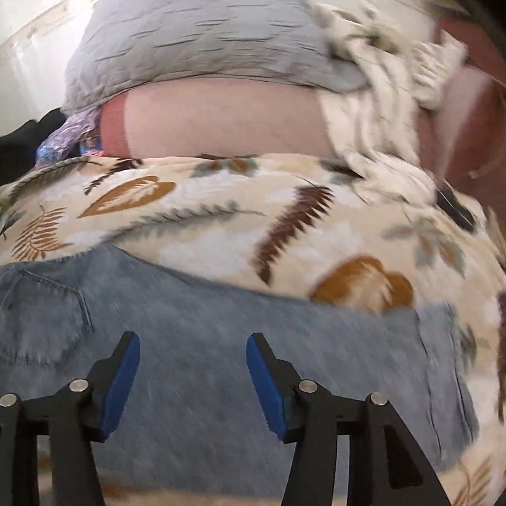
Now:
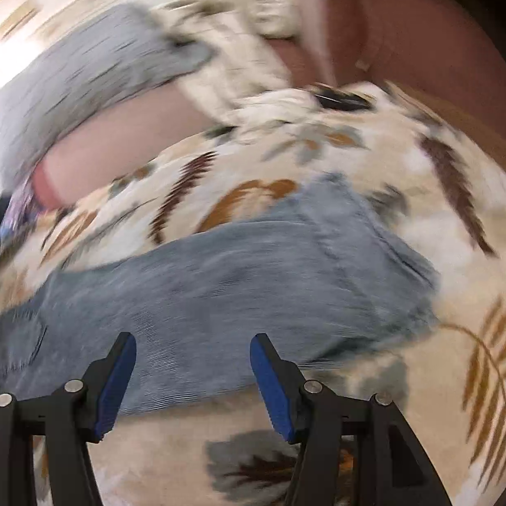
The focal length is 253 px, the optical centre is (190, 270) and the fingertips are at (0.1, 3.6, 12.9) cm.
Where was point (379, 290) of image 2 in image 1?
[446, 434]
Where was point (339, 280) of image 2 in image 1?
[428, 417]
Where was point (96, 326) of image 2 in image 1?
[181, 369]
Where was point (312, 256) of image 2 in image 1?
[417, 387]
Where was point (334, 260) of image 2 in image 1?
[429, 397]
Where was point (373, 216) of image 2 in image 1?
[460, 363]
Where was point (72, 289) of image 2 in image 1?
[143, 292]
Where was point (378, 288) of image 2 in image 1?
[445, 432]
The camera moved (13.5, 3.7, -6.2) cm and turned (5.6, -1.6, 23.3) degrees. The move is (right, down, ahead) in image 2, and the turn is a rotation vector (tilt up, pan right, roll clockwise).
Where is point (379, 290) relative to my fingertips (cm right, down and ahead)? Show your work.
Match in image 1: (446, 434)
Lens distortion: too large to triangulate
Depth by eye ≈ 13.8 cm
Right of the camera ≈ 13.1 cm
Down from the camera ≈ 1.4 cm
Offset = (right, down, depth) - fingertips = (13.1, 1.4, 13.8) - (0.1, 3.6, 12.9) = (13.0, -2.2, 0.9) cm
Would closing now pinch that exact spot? no
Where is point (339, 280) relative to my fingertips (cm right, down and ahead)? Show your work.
Match in image 1: (428, 417)
Lens distortion: too large to triangulate
Depth by eye ≈ 15.9 cm
Right of the camera ≈ 10.7 cm
Down from the camera ≈ 0.7 cm
Offset = (right, down, depth) - fingertips = (10.7, 0.7, 15.9) - (0.1, 3.6, 12.9) = (10.6, -2.9, 3.0) cm
Would closing now pinch that exact spot? no
